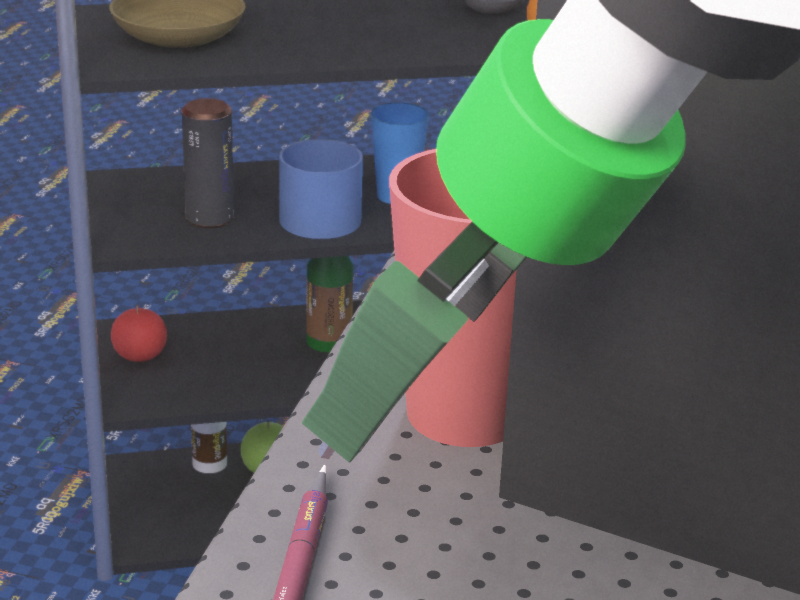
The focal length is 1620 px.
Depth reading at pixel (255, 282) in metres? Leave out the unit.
2.525
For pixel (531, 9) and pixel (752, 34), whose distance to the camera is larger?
pixel (531, 9)
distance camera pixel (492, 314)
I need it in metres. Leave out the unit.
0.659
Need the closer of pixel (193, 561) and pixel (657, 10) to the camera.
pixel (657, 10)
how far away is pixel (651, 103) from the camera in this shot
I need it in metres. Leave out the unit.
0.435
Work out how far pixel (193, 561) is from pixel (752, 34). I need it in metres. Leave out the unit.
1.594
